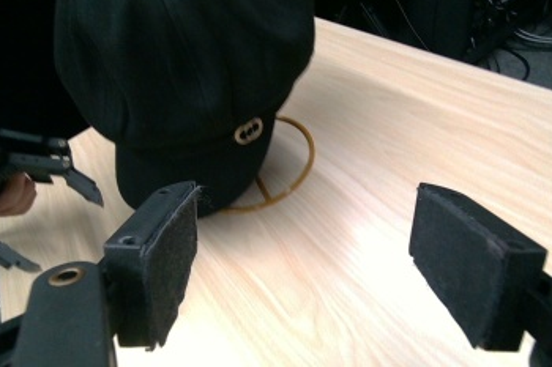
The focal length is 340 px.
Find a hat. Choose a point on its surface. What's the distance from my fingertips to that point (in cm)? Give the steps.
Where the fingertips would meet: pixel (297, 197), depth ≈ 11.2 cm
Hat: pixel (182, 60), depth ≈ 21.3 cm
Forward = object depth − fingertip depth = 21.3 − 11.2 = 10.1 cm
Right of the fingertips ≈ -6.4 cm
Down from the fingertips ≈ -8.0 cm
Straight-line distance = √(forward² + right² + down²) = √(10.1² + (-6.4)² + (-8.0)²) = 14.4 cm
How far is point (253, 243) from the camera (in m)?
0.339
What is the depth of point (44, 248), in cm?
40.9
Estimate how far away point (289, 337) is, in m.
0.272
